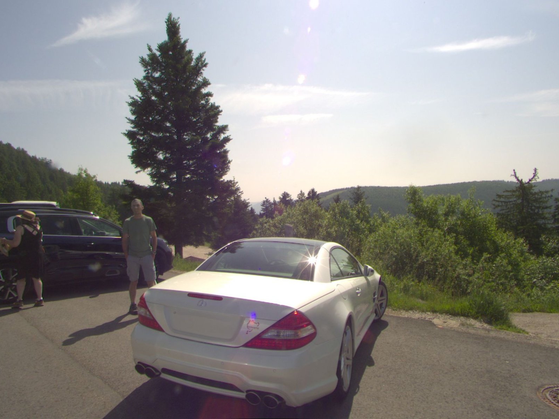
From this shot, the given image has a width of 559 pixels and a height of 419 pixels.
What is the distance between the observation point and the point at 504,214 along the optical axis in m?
53.3

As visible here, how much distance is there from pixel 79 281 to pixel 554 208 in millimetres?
59539

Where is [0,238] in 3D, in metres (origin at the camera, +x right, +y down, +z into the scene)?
(-4.65, 0.46, 5.54)

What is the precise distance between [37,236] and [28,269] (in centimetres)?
55

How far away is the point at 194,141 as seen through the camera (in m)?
16.0

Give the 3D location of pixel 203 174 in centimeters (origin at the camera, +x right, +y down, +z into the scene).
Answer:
(-371, -166, 1666)

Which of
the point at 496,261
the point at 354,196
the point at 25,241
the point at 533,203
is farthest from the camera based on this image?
the point at 533,203

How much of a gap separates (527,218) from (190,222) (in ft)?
173

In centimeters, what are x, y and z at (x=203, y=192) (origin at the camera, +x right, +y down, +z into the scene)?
(-362, -76, 1620)

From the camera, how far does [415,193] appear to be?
1652 centimetres

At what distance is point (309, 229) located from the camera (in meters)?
22.1

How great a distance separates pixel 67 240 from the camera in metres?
6.61

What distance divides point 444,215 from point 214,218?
11024 millimetres

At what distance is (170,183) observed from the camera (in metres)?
15.9

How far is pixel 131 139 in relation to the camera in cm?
1781

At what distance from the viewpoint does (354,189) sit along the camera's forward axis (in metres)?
28.4

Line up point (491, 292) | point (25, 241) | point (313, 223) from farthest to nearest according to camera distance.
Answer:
point (313, 223), point (491, 292), point (25, 241)

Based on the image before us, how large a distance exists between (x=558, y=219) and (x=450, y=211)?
147 ft

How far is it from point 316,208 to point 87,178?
14457mm

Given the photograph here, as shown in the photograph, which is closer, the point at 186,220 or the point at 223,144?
the point at 186,220

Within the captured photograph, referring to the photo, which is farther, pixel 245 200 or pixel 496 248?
pixel 245 200

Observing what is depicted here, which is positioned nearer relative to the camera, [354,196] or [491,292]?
[491,292]

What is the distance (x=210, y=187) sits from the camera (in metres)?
16.4
